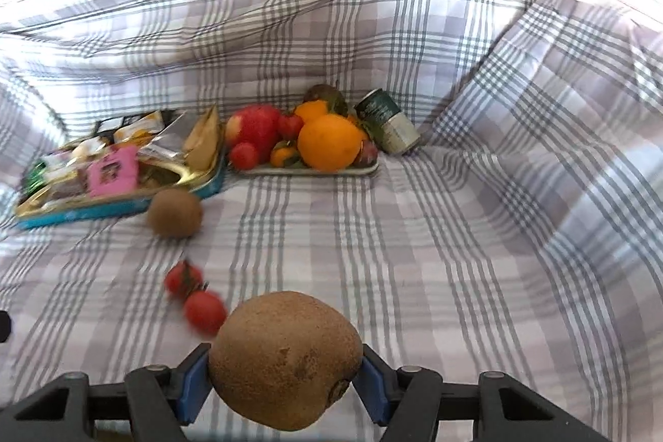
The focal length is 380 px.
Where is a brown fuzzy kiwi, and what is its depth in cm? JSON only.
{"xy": [285, 362], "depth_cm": 10.7}
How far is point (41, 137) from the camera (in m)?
0.510
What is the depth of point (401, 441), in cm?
6.2
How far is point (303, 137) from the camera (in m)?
0.415
